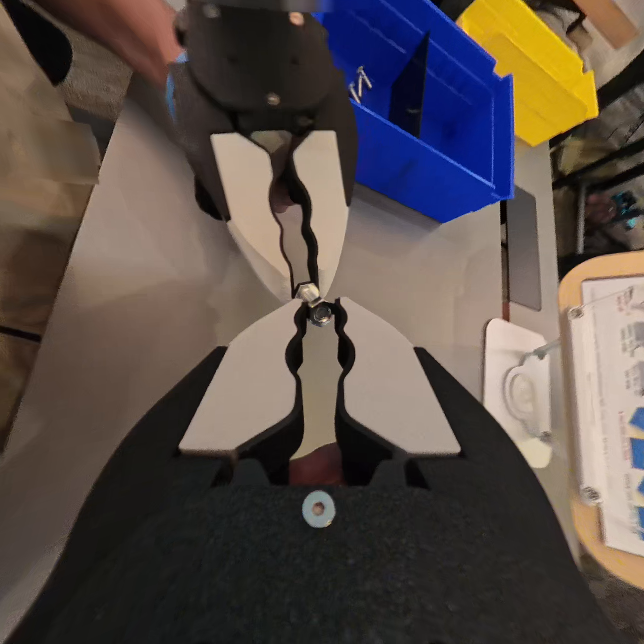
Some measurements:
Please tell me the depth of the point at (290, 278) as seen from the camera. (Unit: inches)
Approximately 5.9 inches.

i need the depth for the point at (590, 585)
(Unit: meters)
Approximately 1.625 meters.

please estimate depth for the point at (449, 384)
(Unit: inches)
Approximately 3.2 inches.

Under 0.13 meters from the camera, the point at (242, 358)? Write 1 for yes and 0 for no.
1

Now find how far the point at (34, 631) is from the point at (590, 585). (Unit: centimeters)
Approximately 276.3 centimeters.

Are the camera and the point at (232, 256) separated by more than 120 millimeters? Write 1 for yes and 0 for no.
1

